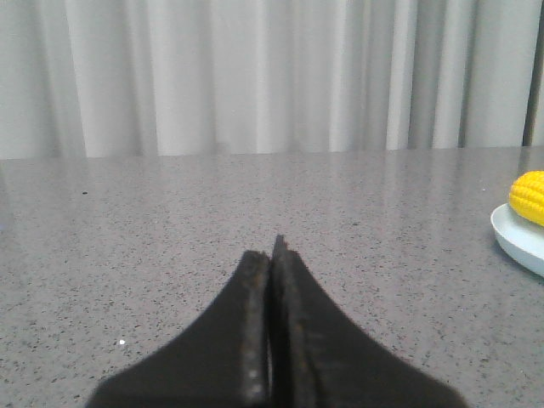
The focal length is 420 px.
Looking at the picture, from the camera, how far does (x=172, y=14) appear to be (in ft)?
2.226

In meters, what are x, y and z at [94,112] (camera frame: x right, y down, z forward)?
(-0.309, -0.126, 0.728)

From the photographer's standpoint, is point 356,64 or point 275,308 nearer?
point 275,308

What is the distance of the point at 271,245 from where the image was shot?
38.7cm

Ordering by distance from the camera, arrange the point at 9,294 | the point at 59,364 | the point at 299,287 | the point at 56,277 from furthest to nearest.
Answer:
the point at 56,277
the point at 9,294
the point at 59,364
the point at 299,287

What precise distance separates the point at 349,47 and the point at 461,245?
0.430 m

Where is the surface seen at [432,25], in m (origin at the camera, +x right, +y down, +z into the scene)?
(0.271, -0.272, 0.715)

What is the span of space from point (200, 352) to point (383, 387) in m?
0.029

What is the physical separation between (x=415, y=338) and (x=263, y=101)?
21.02 inches

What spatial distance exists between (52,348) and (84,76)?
56.0 cm

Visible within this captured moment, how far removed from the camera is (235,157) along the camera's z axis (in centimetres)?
73.2

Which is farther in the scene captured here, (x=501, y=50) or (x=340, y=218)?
(x=501, y=50)

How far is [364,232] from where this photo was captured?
410 mm

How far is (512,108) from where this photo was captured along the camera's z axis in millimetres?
741

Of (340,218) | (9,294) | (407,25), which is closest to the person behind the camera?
(9,294)

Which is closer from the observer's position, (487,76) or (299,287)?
(299,287)

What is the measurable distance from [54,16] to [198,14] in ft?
0.780

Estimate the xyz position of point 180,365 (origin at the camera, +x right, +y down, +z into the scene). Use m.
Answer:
(-0.014, 0.028, 0.064)

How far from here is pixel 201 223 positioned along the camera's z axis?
0.444 m

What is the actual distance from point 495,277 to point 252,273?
28.9cm

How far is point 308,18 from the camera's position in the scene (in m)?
0.703

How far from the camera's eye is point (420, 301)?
0.297 m

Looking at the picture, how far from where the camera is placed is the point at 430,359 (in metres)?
0.242
